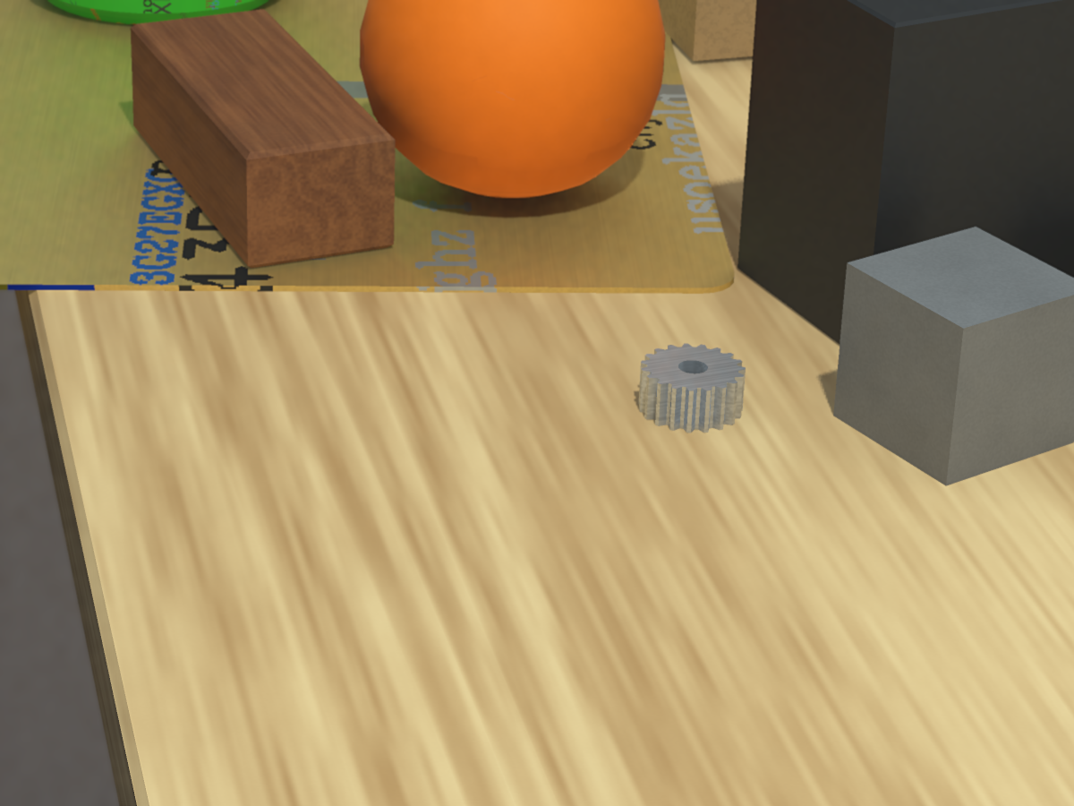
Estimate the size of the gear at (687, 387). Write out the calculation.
True size ≈ 2.4 cm
Endpoints: (640, 385), (743, 391)
Size in the image = √((743 − 640)² + (391 − 385)²) = 103 px
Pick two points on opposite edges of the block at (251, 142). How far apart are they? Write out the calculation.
True size ≈ 4.9 cm
Endpoints: (189, 194), (332, 78)
Size in the image = √((332 − 189)² + (194 − 78)²) = 184 px
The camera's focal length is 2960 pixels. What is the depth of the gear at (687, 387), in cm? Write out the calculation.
Distance = focal length × true size ÷ size in the image = 2960 × 2.4 ÷ 103 = 69.0 cm
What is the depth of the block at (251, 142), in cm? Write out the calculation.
Distance = focal length × true size ÷ size in the image = 2960 × 4.9 ÷ 184 = 78.8 cm
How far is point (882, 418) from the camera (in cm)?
68.0
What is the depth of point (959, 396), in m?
0.657
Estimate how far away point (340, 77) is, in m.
0.872
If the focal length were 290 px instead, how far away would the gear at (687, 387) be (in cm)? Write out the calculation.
Distance = focal length × true size ÷ size in the image = 290 × 2.4 ÷ 103 = 6.8 cm
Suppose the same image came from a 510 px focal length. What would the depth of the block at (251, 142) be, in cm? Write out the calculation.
Distance = focal length × true size ÷ size in the image = 510 × 4.9 ÷ 184 = 13.6 cm
